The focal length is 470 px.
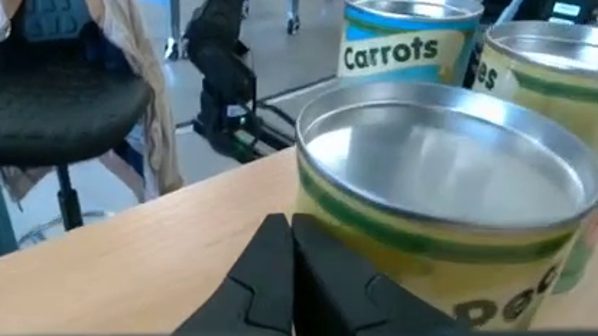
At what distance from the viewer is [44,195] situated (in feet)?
4.553

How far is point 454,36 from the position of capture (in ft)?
0.725

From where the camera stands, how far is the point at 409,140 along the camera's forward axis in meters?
0.121

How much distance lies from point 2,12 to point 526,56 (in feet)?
3.965

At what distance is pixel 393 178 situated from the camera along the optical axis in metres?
0.104

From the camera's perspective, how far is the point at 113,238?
0.703 ft

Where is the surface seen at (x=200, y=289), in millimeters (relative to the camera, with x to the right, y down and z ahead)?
(-42, 50, 192)

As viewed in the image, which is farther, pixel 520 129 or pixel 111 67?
pixel 111 67

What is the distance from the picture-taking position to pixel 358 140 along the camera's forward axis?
118mm

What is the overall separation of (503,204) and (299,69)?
326.6cm

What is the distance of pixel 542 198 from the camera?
103mm

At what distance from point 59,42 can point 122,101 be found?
0.336 m

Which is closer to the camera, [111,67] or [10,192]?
[111,67]

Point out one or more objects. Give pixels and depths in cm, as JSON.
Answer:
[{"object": "chair", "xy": [61, 91], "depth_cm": 98.0}]

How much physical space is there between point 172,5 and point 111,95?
2294mm

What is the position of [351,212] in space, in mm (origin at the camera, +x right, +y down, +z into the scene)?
(11, 9, 99)

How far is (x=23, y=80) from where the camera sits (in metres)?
1.022
